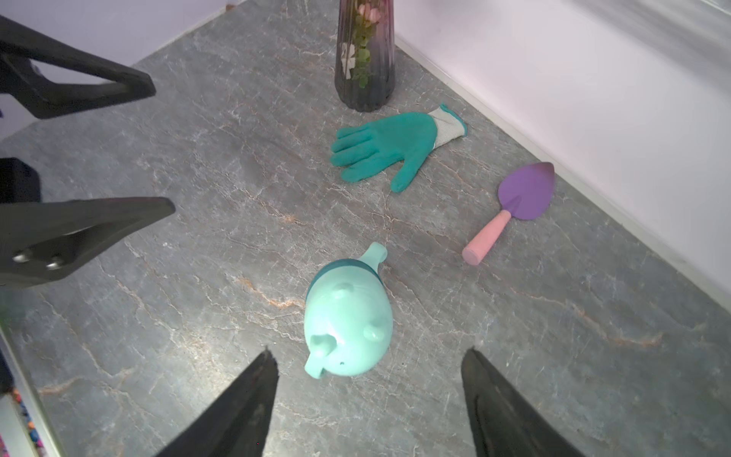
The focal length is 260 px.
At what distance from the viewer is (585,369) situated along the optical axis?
1.079 ft

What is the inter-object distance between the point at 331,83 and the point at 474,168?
0.944 feet

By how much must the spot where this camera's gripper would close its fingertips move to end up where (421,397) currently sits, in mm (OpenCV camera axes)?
(66, 149, 219)

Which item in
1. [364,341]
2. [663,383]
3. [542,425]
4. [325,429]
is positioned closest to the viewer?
[542,425]

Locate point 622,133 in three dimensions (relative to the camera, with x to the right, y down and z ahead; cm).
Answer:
(33.3, -10.8, 33.3)

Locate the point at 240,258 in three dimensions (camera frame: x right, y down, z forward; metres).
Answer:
(-0.179, 0.047, 0.359)

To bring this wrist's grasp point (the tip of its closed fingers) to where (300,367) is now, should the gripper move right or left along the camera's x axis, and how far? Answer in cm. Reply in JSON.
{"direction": "left", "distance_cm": 8.4}

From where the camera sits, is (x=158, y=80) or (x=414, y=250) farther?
(x=158, y=80)

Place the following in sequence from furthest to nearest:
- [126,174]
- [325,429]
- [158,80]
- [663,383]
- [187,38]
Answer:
[187,38] → [158,80] → [126,174] → [663,383] → [325,429]

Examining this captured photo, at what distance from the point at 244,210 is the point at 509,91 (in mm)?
448

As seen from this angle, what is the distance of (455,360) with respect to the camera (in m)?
0.33

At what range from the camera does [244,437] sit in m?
0.08

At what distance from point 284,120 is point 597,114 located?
45.8cm

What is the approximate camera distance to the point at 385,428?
0.30 metres

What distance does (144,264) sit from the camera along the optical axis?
13.88 inches

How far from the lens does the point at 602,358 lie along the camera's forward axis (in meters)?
0.33

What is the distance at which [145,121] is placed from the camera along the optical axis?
1.395ft

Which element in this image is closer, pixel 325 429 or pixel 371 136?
pixel 325 429

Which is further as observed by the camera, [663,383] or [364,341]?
[663,383]

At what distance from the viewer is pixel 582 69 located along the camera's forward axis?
12.83 inches

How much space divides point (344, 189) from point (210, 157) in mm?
220

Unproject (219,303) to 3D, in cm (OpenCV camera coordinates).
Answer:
(-19.6, 10.0, 34.0)

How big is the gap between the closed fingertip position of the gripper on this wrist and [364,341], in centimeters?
6.9

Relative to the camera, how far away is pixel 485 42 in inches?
15.63

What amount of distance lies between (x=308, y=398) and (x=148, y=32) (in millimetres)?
658

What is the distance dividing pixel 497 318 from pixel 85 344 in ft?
1.73

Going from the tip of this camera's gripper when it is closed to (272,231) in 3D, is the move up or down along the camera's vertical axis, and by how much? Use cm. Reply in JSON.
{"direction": "up", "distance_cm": 3.8}
